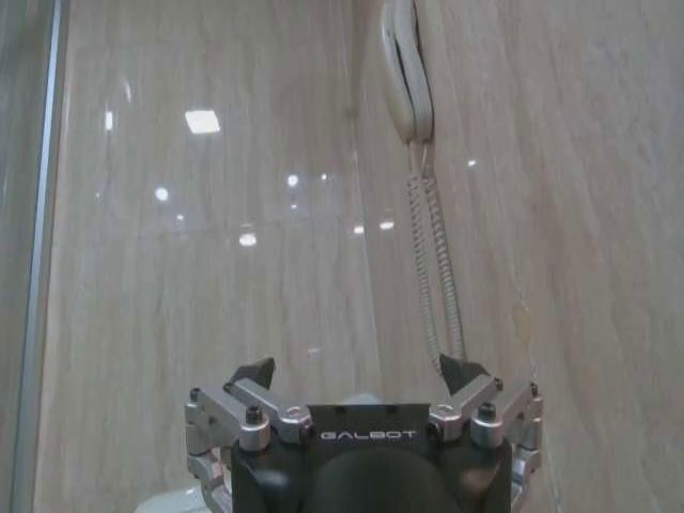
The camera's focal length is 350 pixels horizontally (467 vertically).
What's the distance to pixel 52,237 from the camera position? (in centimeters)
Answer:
About 82.2 cm.
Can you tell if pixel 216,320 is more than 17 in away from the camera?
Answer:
yes
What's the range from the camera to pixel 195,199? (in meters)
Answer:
0.840 m from the camera.
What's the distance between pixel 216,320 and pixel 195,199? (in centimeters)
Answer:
It comes to 23.2 cm.
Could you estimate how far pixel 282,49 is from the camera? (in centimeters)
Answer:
92.7 cm.
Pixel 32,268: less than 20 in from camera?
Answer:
no
